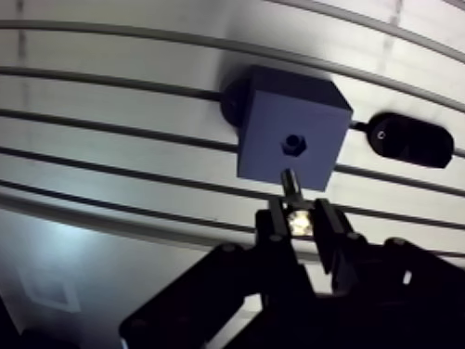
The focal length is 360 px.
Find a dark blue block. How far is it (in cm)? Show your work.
Position in the image: (297, 109)
Edge pixels: (243, 121), (344, 138)
Apparent size = sqrt((344 - 243)**2 + (138 - 121)**2) = 102 px
Physical size ~ 7.8 cm
Depth = focal length * physical size / apparent size = 360 * 7.8 / 102 = 27.5 cm
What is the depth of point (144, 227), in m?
0.41
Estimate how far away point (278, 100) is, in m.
0.25
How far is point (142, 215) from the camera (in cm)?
40.1
